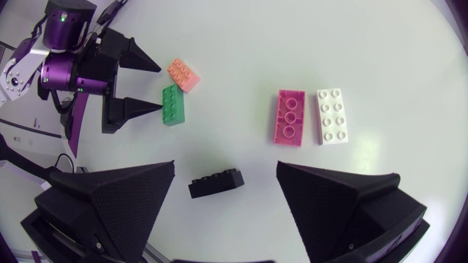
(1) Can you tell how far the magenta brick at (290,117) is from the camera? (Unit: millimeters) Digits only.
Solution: 181
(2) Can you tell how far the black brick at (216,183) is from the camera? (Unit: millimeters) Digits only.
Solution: 183
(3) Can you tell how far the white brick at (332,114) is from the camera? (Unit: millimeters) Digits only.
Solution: 157
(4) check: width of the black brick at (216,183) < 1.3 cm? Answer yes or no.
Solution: no
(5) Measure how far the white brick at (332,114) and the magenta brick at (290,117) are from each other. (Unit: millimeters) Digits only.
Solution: 49
